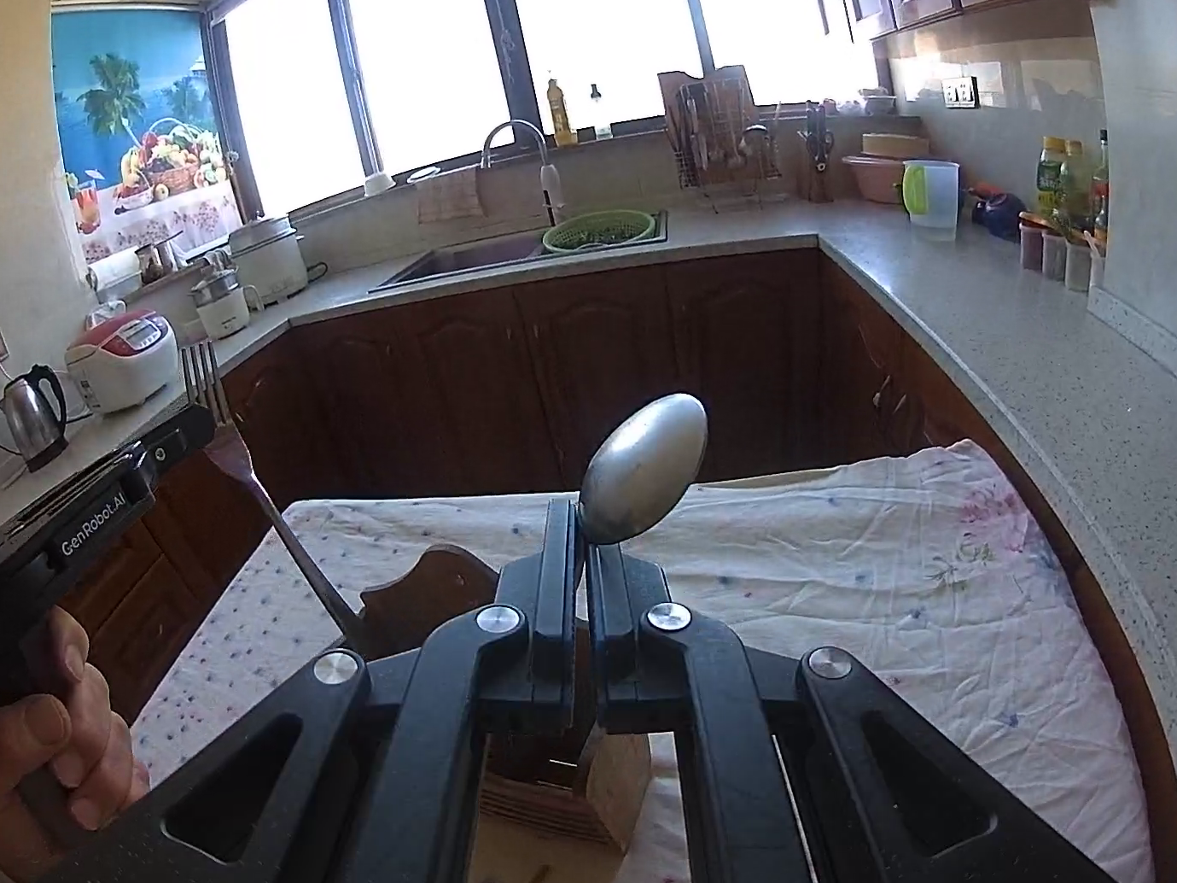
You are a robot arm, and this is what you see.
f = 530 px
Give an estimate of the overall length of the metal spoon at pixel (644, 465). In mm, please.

About 39 mm.

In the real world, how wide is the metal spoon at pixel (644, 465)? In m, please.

It's about 0.020 m across.

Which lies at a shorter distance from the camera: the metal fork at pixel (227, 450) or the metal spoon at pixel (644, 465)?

It's the metal spoon.

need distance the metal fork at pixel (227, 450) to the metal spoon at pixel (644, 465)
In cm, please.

~19.4 cm

